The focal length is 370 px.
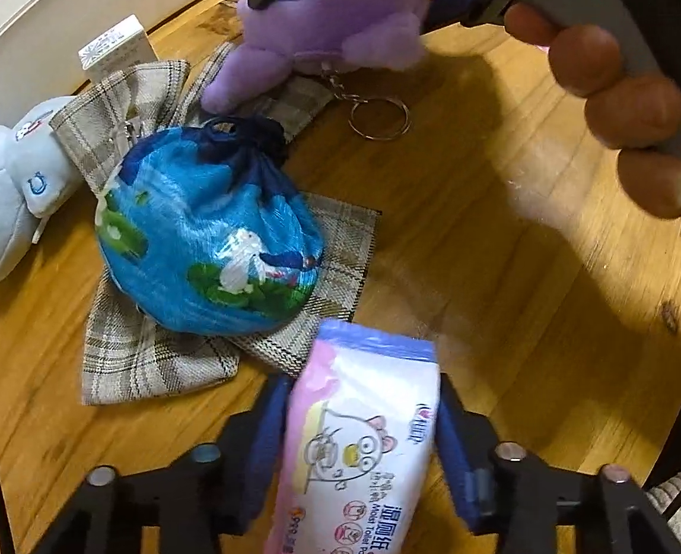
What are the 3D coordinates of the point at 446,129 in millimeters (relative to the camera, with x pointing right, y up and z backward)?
(52, 73, -165)

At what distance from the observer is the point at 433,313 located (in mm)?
139

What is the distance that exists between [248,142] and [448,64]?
5.20 inches

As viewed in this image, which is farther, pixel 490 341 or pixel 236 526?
pixel 490 341

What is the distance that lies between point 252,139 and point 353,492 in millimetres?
128

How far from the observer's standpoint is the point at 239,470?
2.84 inches

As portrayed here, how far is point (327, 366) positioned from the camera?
0.10 m

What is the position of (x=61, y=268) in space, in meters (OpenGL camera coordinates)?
(-0.149, 0.006, -0.153)

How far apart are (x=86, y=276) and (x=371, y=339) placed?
0.14 meters

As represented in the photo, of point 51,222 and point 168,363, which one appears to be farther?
point 51,222

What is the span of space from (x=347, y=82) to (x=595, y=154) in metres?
0.14

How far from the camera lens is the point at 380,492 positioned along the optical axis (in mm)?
91

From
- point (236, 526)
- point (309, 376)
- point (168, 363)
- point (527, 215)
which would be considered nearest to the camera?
point (236, 526)

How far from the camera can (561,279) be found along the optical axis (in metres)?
0.14

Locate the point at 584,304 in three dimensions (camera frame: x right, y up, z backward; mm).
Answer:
(108, -11, -136)

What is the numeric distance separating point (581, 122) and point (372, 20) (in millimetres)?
135

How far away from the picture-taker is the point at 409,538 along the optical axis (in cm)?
11.2

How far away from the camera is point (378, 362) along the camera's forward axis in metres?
0.11

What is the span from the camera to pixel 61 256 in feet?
0.51

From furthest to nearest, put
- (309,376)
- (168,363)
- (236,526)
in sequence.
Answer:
(168,363), (309,376), (236,526)

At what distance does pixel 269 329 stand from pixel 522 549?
0.344 ft

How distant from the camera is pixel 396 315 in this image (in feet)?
0.46

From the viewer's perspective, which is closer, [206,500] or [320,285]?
[206,500]
